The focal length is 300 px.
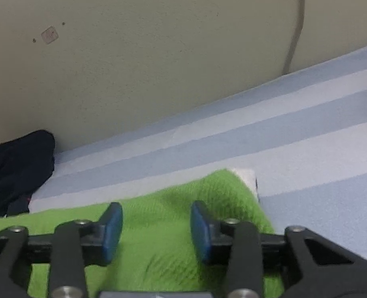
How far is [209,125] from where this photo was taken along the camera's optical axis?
0.36 m

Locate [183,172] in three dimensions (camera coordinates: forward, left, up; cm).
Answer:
(31.7, 0.0, -2.6)

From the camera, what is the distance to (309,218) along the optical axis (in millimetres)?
180

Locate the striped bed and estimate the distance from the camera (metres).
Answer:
[342,161], 0.206 metres

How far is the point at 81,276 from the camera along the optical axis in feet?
0.21

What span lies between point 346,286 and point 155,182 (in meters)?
0.28

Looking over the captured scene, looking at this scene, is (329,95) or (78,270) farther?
(329,95)

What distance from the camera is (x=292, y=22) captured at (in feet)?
0.95

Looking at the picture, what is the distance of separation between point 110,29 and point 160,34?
0.06 m

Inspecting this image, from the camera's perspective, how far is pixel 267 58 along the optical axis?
0.32 m

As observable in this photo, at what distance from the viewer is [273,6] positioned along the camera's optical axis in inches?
11.17

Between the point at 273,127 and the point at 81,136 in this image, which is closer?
the point at 273,127

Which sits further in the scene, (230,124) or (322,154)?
(230,124)

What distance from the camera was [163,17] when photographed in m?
0.31

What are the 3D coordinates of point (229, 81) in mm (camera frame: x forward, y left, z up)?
(339, -54, 79)

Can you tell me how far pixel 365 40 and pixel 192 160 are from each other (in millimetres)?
248

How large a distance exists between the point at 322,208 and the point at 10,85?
1.433ft

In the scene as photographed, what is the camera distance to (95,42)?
0.34 meters
